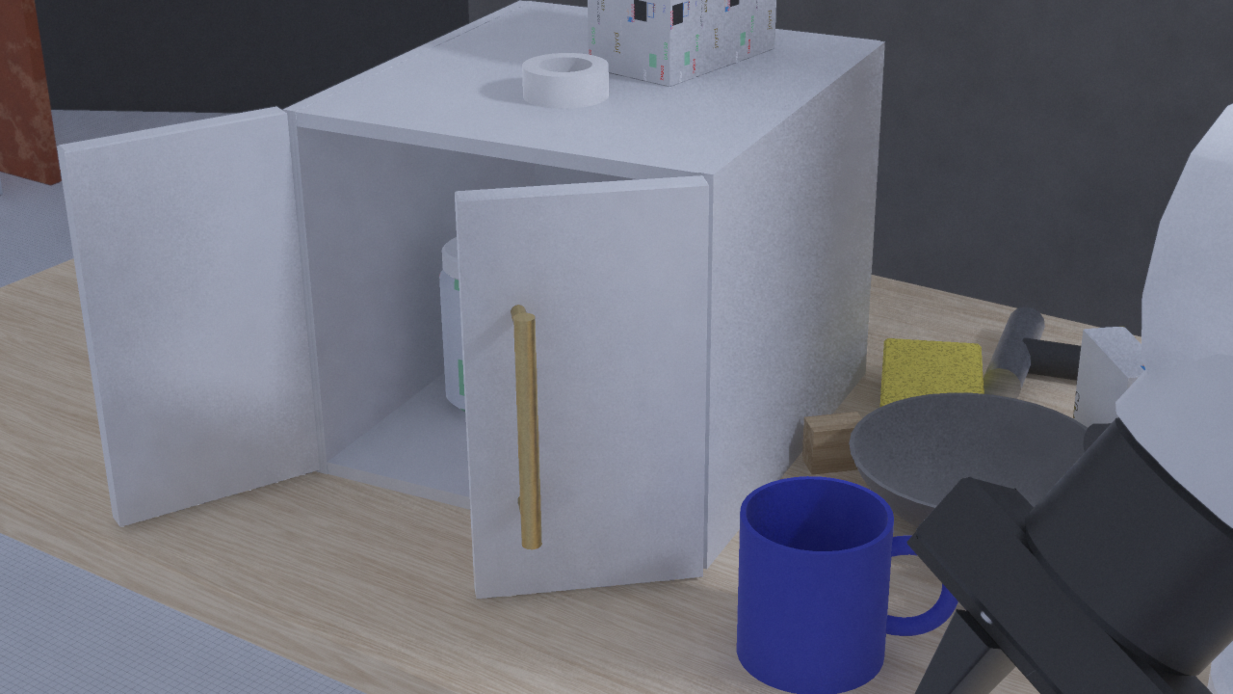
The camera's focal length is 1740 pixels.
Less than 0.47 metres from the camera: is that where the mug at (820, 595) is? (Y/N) N
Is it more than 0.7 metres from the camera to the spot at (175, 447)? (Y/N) Y
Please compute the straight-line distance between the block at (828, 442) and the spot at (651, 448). ~0.185 metres
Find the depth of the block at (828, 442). ~1.095 metres
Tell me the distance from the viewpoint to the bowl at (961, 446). ~1.102 metres
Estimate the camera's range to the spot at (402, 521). ~1.054 metres
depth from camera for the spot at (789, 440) ~1.101 metres
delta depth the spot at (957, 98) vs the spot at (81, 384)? ~0.316 metres
